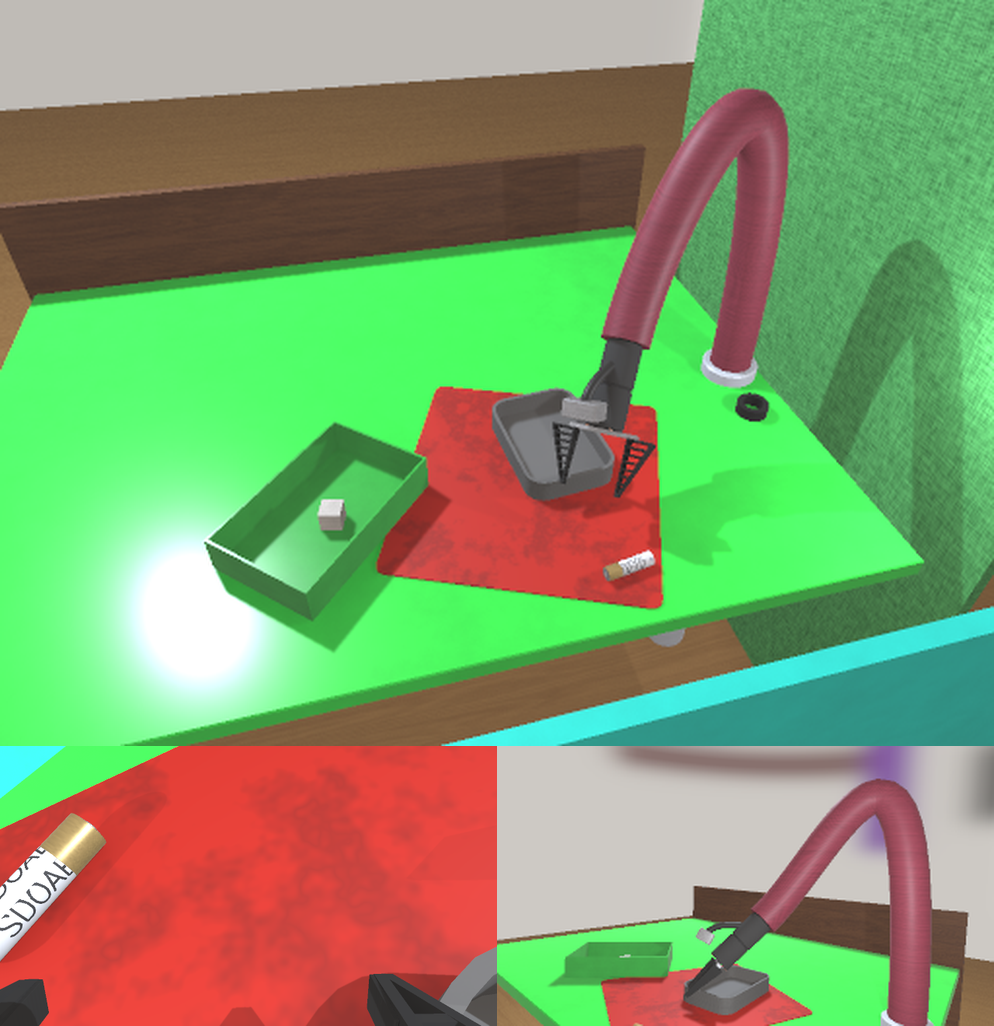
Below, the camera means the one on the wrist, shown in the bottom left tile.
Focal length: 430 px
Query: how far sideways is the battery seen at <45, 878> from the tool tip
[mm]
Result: left: 69
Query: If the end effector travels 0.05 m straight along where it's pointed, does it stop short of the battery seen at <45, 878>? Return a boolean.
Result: true
